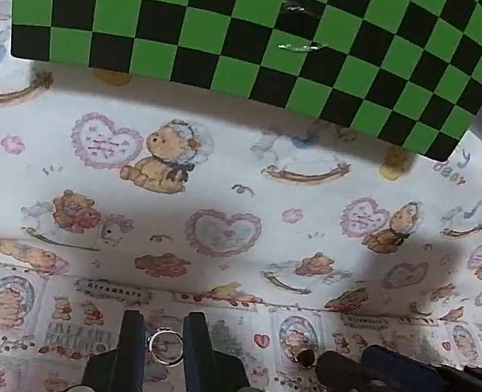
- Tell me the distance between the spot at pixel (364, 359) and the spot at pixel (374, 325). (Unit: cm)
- The distance separating the spot at pixel (364, 359) and the spot at pixel (374, 325) is roughly 5.1 cm.
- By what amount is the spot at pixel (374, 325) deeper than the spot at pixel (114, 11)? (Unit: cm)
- The distance from the camera to the spot at pixel (374, 325) exceeds that to the spot at pixel (114, 11) by 15.8 cm.
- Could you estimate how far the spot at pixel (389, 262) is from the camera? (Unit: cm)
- From the look of it, the spot at pixel (389, 262) is 22.1 cm from the camera.
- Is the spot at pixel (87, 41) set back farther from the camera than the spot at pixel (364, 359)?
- No.
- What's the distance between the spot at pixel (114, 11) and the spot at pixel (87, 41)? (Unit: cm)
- In the real scene, the spot at pixel (114, 11) and the spot at pixel (87, 41) are separated by 1.3 cm, point to point.
